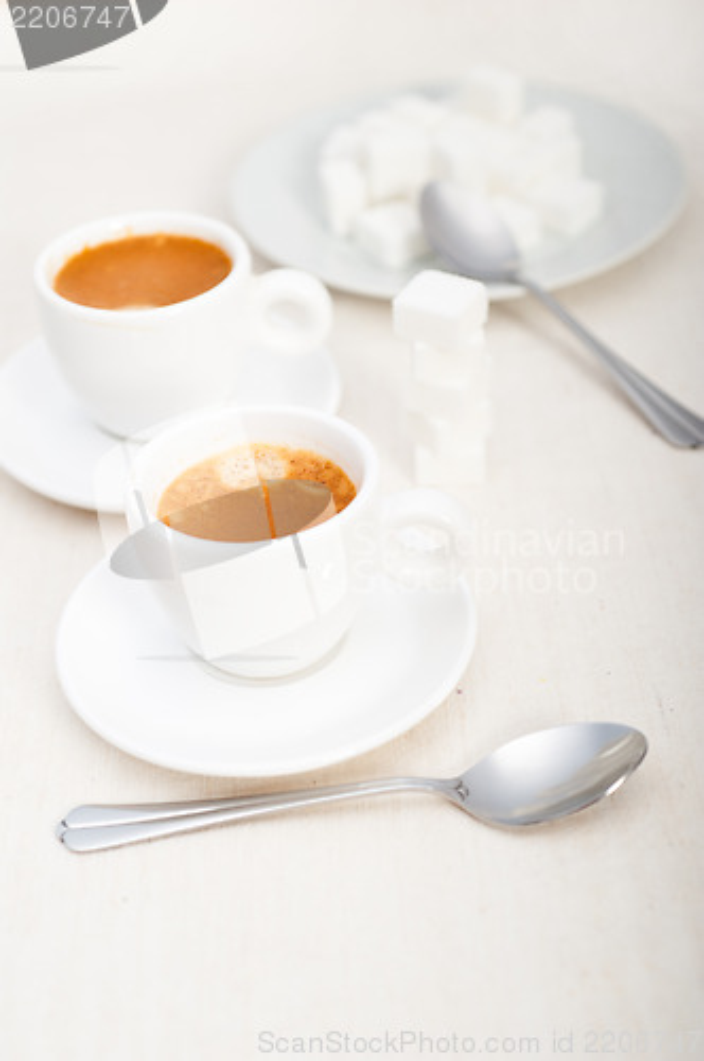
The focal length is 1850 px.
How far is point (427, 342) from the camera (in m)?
0.530
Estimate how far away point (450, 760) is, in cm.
46.1
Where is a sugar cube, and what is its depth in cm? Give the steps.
Position in the image: (440, 310)
Edge pixels: (393, 310), (486, 310)
Size in pixels = 486 - 393 = 93 px
Actual size ≈ 2.6 cm
Depth = focal length · actual size / size in pixels = 1850 · 2.6 / 93 = 51.7 cm
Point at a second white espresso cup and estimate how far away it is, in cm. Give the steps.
Position in the image: (283, 571)
Edge pixels: (113, 567), (452, 499)
Size in pixels = √((452 - 113)² + (567 - 499)²) = 346 px
Actual size ≈ 8.5 cm
Depth = focal length · actual size / size in pixels = 1850 · 8.5 / 346 = 45.4 cm
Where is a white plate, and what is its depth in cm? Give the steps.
Position in the image: (552, 264)
Edge pixels: (234, 209), (683, 187)
Size in pixels = √((683 - 234)² + (209 - 187)²) = 450 px
Actual size ≈ 16.7 cm
Depth = focal length · actual size / size in pixels = 1850 · 16.7 / 450 = 68.7 cm
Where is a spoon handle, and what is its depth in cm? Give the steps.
Position in the image: (215, 811)
Edge pixels: (58, 832), (444, 781)
Size in pixels = √((444 - 58)² + (832 - 781)²) = 389 px
Actual size ≈ 9.3 cm
Depth = focal length · actual size / size in pixels = 1850 · 9.3 / 389 = 44.2 cm
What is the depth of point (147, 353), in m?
0.545
